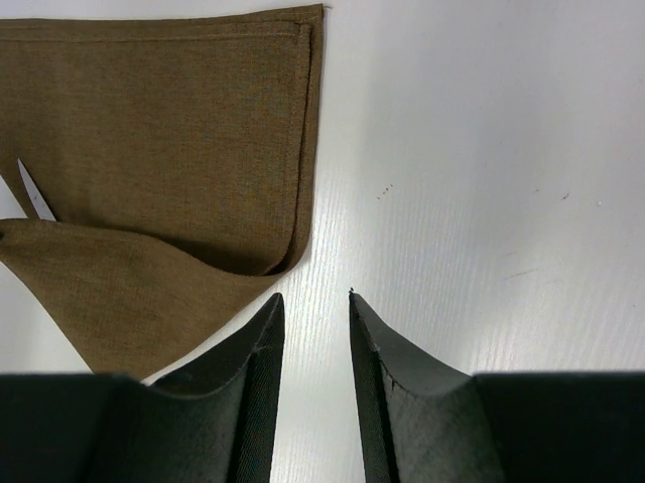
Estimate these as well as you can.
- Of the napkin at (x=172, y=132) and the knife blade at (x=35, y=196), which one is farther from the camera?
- The knife blade.
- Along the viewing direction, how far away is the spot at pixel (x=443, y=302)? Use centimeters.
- About 26.0 cm.
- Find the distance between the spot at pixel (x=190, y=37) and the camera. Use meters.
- About 0.295 m.
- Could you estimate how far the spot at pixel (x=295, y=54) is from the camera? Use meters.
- About 0.267 m.
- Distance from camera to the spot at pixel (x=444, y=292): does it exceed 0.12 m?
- Yep.
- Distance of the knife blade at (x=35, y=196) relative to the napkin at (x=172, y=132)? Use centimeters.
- About 18.5 cm.
